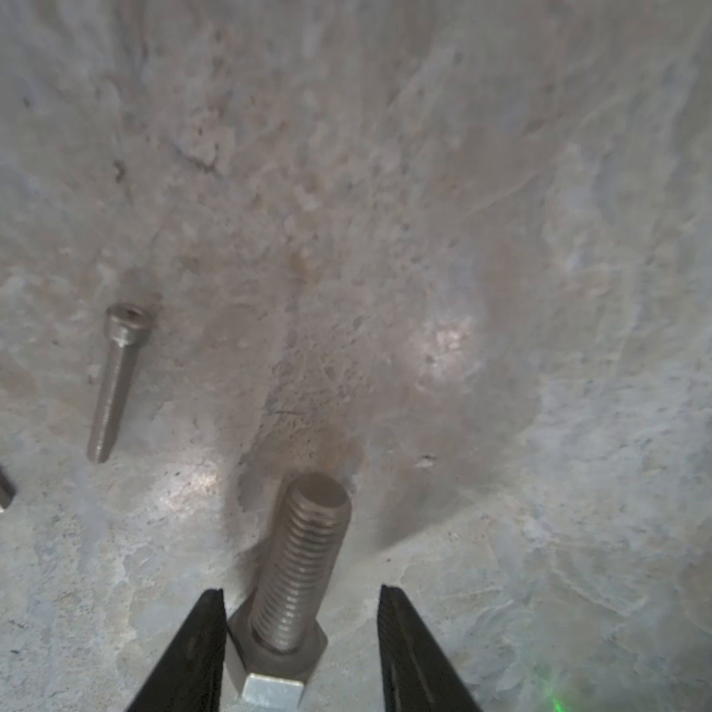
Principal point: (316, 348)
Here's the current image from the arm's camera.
Give the thick silver hex-head bolt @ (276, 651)'s location relative to the fingertip point as (x, y, z) in millimeters; axes follow the camera with x right, y forward, z up.
(-5, 4, -11)
